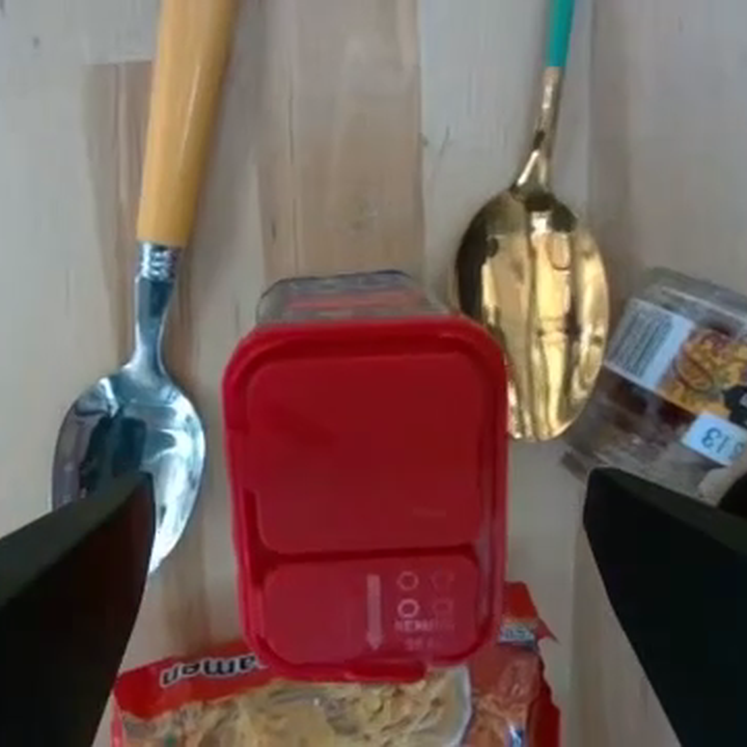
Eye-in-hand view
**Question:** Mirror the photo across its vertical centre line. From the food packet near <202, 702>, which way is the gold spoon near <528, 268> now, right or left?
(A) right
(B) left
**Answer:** (B)

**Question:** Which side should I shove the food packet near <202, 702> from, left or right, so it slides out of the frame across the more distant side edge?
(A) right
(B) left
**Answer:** (B)

